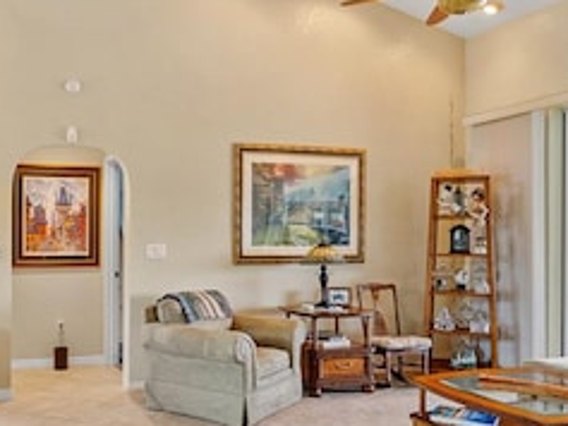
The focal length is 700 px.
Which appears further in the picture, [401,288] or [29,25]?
[401,288]

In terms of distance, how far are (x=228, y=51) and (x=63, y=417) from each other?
10.8ft

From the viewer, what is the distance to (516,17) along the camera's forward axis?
6.27 m

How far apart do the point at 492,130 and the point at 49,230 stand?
4.22m

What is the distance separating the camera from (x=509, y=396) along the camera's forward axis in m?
3.67

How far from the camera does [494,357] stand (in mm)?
6192

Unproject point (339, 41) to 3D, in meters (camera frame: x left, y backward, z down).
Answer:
(-0.44, -6.46, -1.53)

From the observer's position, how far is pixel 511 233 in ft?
20.8

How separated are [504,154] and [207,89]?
8.70 feet

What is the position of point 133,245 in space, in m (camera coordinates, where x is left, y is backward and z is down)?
(1.26, -5.57, 0.27)

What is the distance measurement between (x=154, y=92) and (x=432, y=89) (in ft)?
8.76

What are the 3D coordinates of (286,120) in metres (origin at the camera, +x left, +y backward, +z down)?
(0.02, -6.22, -0.80)

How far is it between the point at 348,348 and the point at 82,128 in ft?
9.11

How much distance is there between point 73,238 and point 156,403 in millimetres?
2337

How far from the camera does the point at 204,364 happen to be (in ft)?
15.6

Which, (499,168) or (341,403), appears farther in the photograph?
(499,168)

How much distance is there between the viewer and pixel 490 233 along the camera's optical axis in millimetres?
6289

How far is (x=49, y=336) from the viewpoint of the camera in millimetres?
6514

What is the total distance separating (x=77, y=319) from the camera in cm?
667

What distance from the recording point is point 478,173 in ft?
21.4

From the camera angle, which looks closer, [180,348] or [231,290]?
[180,348]
